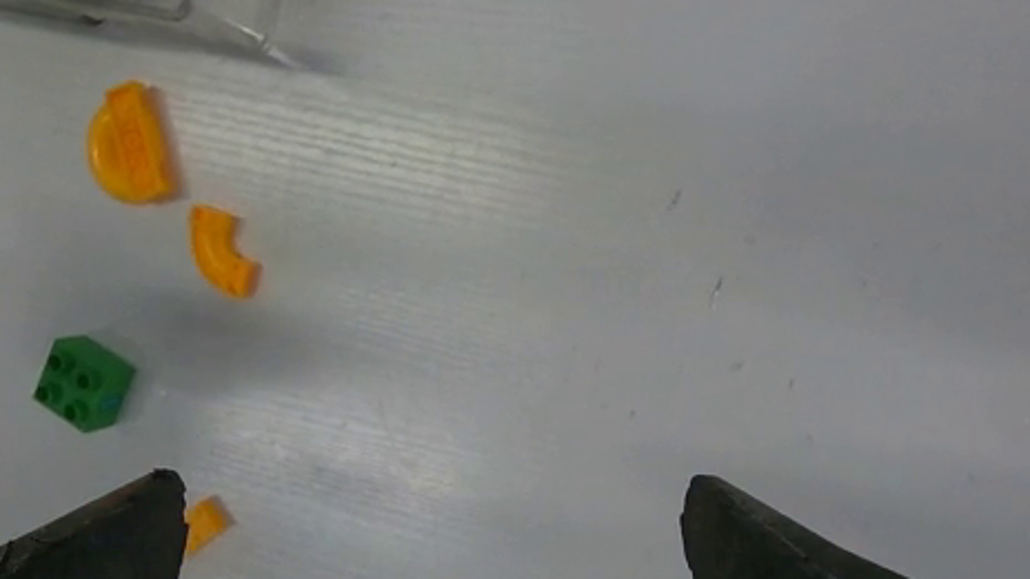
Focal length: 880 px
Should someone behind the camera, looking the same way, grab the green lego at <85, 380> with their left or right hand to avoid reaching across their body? left
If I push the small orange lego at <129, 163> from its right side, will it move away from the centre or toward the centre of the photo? away from the centre
